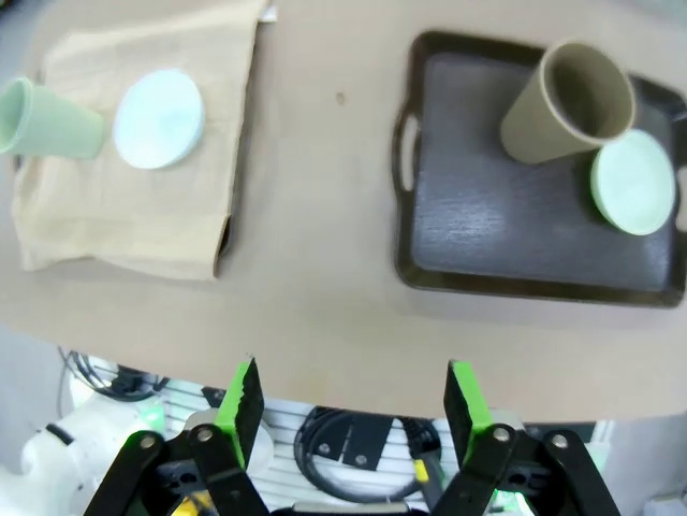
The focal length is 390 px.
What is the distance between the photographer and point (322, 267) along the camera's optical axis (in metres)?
0.433

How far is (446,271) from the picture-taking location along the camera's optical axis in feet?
1.361

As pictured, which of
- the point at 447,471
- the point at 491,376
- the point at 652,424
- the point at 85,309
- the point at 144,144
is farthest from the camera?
the point at 652,424

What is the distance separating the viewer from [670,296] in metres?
0.378

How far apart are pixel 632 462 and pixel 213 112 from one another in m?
2.038

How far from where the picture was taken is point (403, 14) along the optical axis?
1.298 ft

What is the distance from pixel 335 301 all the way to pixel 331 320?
2.3cm

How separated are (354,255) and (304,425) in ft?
1.054

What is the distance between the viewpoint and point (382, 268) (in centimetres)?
42.6

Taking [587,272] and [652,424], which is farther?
[652,424]

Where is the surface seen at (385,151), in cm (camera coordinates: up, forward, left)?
(12.4, 41.4, -4.5)

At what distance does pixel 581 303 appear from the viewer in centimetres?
40.4

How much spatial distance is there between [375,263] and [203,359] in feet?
0.805

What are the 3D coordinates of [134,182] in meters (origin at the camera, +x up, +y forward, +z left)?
(0.105, 0.441, 0.269)

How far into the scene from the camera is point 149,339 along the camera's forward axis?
18.33 inches

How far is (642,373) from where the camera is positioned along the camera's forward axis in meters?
0.400

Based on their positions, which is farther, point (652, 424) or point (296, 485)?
point (652, 424)

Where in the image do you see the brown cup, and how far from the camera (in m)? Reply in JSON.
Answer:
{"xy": [565, 103], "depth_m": 0.327}
